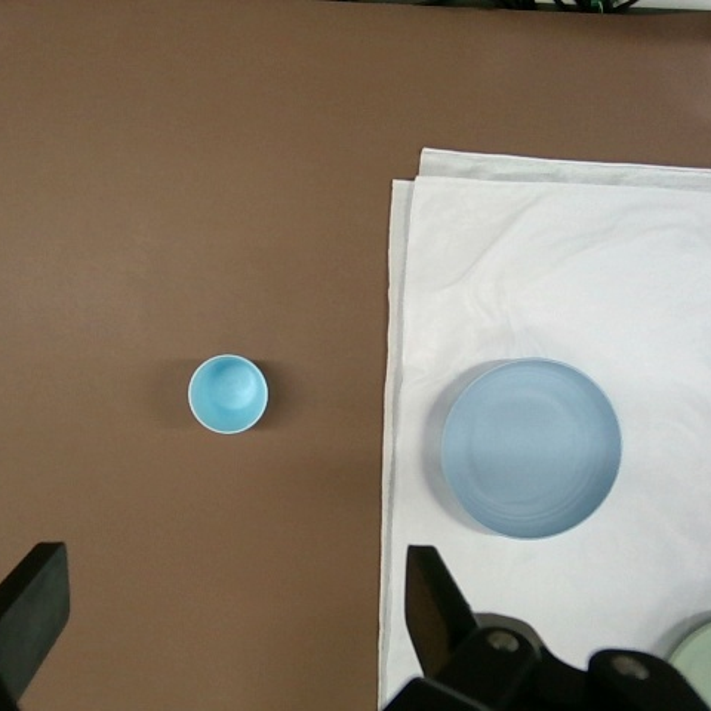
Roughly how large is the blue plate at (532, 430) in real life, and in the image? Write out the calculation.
Real span ≈ 19.7 cm
Edge pixels: (468, 511), (595, 384)
Span in pixels = √((595 - 468)² + (511 - 384)²) = 180 px
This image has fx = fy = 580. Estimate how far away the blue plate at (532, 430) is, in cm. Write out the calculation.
Depth = focal length · real span / span in pixels = 580 · 19.7 / 180 = 63.5 cm
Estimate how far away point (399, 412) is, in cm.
63.7
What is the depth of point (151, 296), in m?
0.633
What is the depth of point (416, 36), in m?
0.620
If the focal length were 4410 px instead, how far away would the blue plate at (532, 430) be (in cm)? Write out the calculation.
Depth = focal length · real span / span in pixels = 4410 · 19.7 / 180 = 482.6 cm
